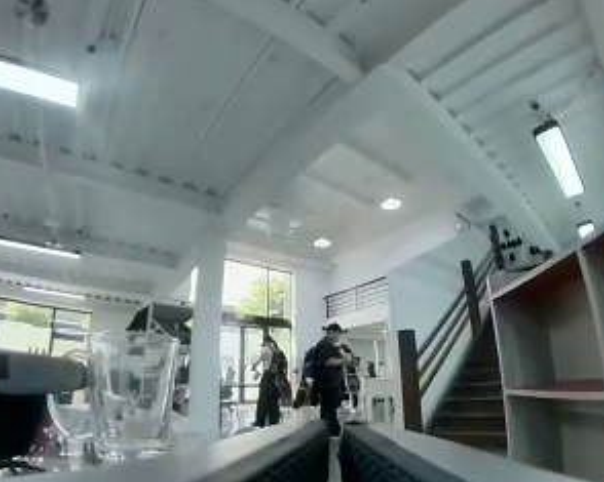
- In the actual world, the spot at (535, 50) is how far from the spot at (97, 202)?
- ~420cm
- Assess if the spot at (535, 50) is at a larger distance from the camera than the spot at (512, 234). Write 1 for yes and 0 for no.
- 0
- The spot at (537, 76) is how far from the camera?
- ~169cm
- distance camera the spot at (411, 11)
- ~144cm
